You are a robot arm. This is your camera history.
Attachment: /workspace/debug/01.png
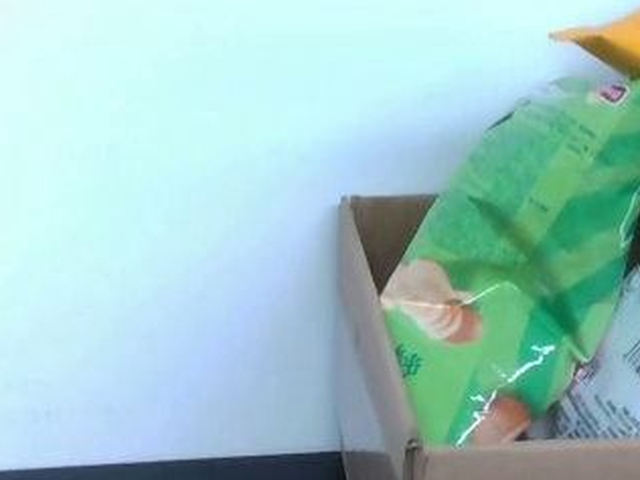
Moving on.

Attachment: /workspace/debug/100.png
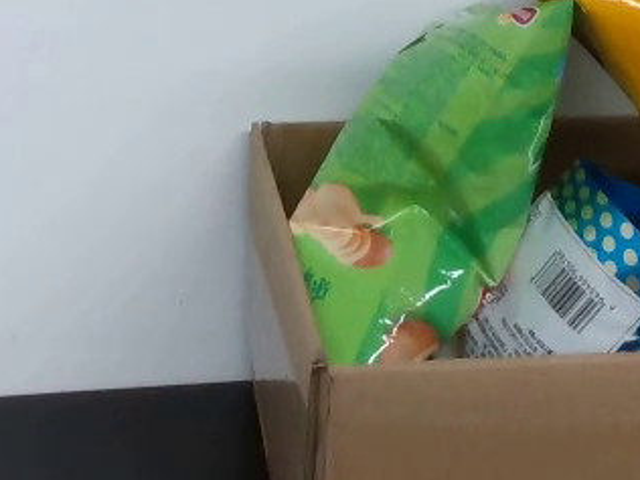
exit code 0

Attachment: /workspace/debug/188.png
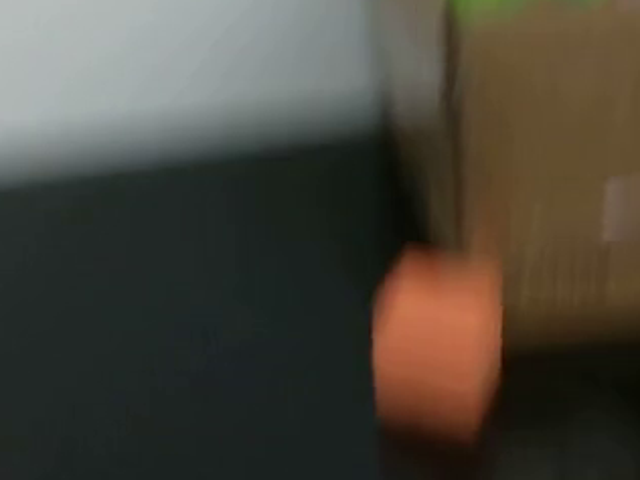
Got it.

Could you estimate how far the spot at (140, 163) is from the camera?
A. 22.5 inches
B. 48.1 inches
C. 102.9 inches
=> A. 22.5 inches
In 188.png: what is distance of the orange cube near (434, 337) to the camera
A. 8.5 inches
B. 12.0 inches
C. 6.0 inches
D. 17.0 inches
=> D. 17.0 inches
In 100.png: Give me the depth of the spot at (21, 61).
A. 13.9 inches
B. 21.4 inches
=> B. 21.4 inches
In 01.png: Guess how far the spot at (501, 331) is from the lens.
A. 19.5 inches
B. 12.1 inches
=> A. 19.5 inches
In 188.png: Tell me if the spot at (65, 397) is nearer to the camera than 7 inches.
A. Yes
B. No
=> B. No
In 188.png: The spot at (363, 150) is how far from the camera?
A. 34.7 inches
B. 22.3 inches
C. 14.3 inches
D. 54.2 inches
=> B. 22.3 inches
